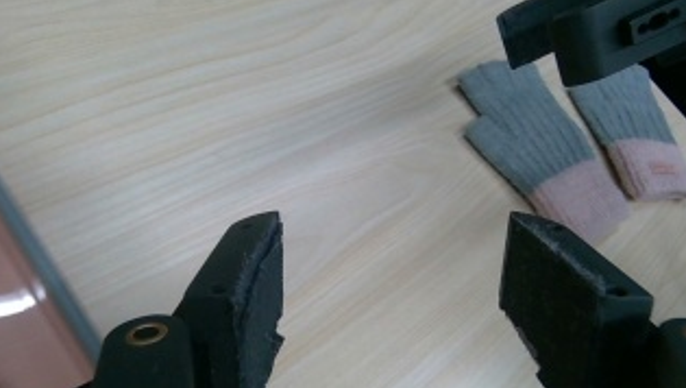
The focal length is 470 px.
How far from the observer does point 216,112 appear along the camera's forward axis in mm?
286

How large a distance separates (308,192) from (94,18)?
0.164 meters

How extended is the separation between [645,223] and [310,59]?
0.293m

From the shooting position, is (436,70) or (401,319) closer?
(401,319)

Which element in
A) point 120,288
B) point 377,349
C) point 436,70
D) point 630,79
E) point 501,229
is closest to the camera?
point 120,288

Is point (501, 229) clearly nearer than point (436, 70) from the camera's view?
Yes

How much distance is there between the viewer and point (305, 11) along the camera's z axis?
350 mm

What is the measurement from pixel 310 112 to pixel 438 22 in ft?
0.526

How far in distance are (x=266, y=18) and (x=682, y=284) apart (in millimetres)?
370

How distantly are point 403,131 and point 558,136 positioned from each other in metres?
0.130

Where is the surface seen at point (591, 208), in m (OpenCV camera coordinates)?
(0.177, 0.010, 0.332)

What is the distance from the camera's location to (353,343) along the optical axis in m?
0.249

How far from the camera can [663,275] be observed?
352 millimetres

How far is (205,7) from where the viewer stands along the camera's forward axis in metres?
0.320

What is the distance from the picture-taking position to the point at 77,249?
0.225m

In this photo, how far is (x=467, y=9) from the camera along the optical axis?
420 millimetres

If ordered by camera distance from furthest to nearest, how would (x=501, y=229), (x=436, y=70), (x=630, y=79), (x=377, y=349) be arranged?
1. (x=630, y=79)
2. (x=436, y=70)
3. (x=501, y=229)
4. (x=377, y=349)

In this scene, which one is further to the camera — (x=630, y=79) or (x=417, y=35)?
(x=630, y=79)

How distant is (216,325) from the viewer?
0.224 feet

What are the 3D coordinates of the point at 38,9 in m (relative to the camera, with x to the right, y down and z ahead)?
(-0.174, -0.105, 0.278)

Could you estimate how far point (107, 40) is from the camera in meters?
0.284

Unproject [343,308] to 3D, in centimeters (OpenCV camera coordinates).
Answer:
(0.0, 6.3, 25.6)

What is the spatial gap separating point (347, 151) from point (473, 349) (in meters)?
0.144
